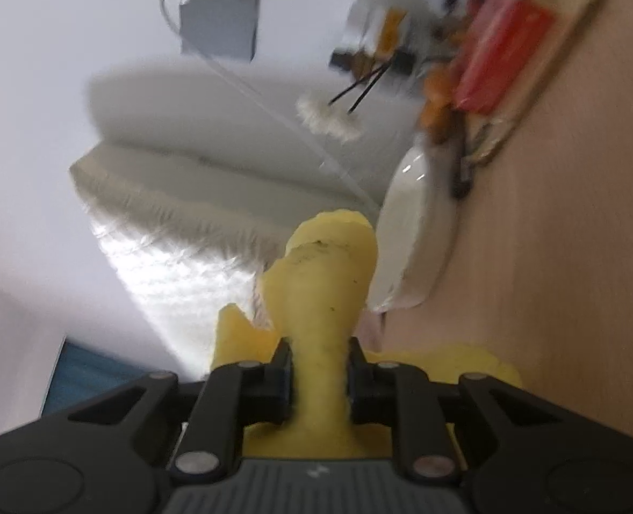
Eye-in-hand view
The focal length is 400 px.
Give me the depth of the yellow sponge at (325, 294). I need it in centimetres.
about 12.5 centimeters
How far off is pixel (381, 178) from whoever took this picture (centimetres)?
about 53.2 centimeters
Camera-to-pixel (509, 250) range (centimetres)?
about 18.4 centimeters
Pixel (154, 238) further away than pixel (577, 72)? Write 1 for yes and 0 for no.
1
Let me know the depth of pixel (91, 236). I need it in centimetres.
about 89.3 centimeters
